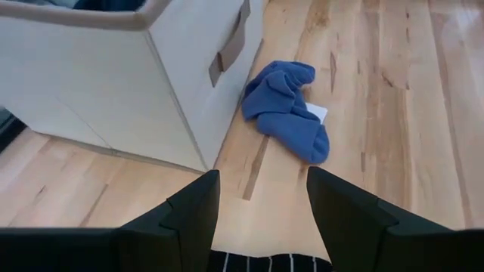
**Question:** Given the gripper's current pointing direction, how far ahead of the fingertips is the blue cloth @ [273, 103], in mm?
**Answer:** The axial distance from the jaws to the blue cloth @ [273, 103] is 237 mm.

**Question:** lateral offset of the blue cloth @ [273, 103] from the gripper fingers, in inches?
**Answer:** The left-right offset of the blue cloth @ [273, 103] with respect to the end effector is 1.2 in to the right.

